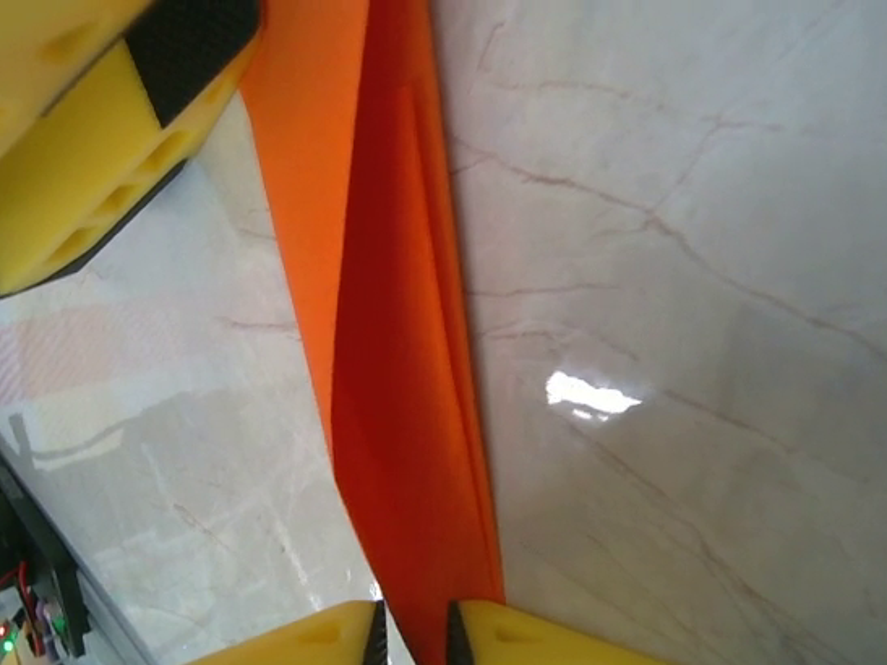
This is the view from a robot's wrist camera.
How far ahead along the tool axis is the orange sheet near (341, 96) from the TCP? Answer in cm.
Around 2.0 centimeters to go.
